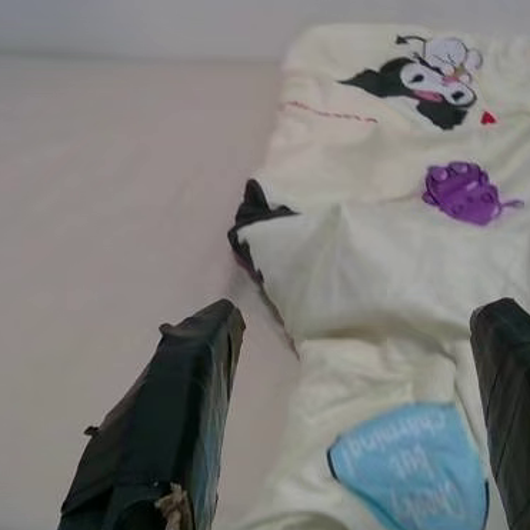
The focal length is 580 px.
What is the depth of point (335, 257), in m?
0.430
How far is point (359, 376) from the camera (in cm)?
39.0
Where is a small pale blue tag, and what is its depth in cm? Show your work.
Location: (407, 460)
Endpoints: (366, 503), (477, 454)
Span in pixels = sqrt((477 - 366)**2 + (503 - 454)**2) = 121 px
Physical span ~ 6.5 cm
Distance = focal length * physical span / span in pixels = 580 * 6.5 / 121 = 31.2 cm
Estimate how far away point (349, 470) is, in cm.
31.2
